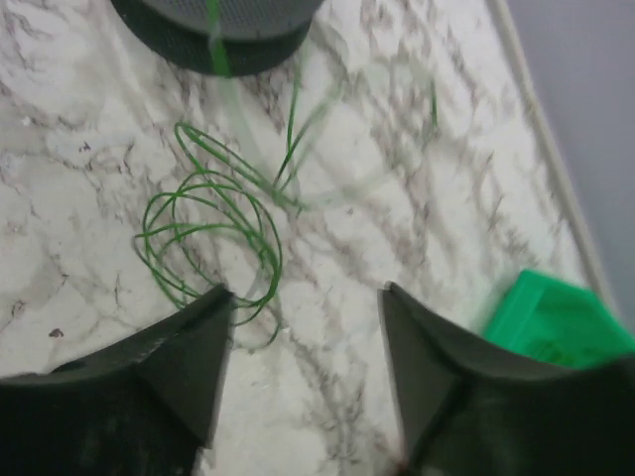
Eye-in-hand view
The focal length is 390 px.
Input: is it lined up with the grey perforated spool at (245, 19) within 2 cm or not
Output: No.
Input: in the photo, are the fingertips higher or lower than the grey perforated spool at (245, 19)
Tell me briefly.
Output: In the photo, the fingertips appear lower than the grey perforated spool at (245, 19).
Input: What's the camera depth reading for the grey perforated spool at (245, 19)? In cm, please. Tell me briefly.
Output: 31.3 cm from the camera.
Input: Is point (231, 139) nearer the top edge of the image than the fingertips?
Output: Yes.
